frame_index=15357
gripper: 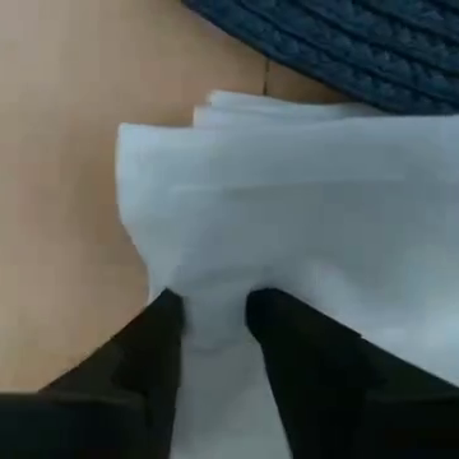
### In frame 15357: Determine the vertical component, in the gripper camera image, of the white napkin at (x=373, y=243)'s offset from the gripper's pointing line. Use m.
0.022 up

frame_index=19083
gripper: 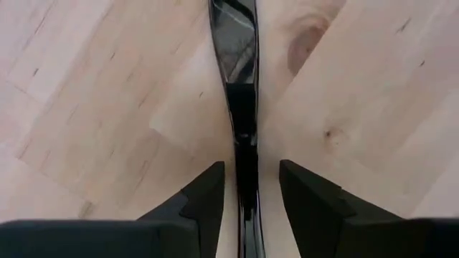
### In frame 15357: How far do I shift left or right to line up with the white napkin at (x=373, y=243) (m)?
0.032 to the right

